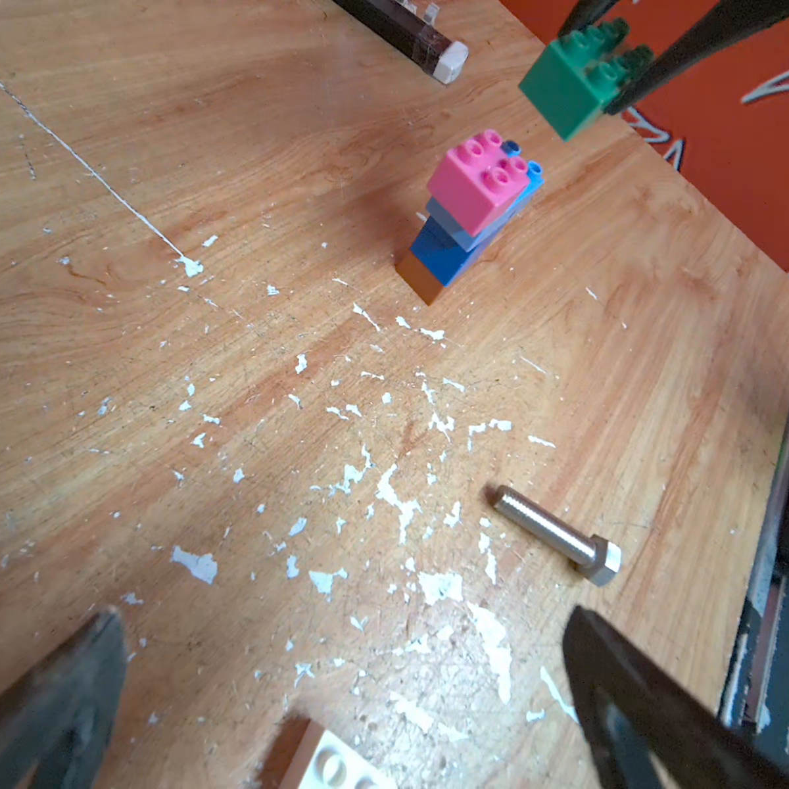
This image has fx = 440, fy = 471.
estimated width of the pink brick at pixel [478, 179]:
3.9 centimeters.
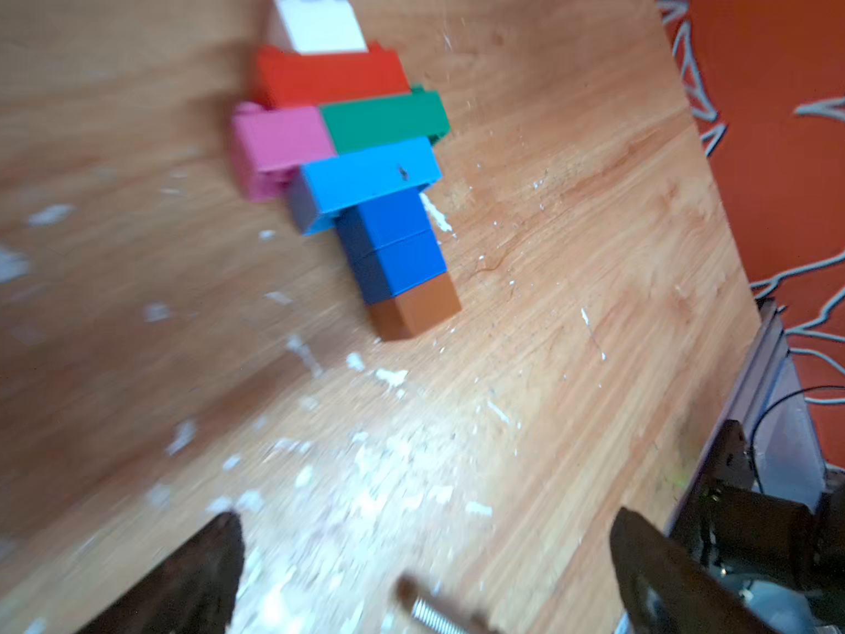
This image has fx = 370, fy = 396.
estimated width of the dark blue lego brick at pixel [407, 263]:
2.0 centimeters.
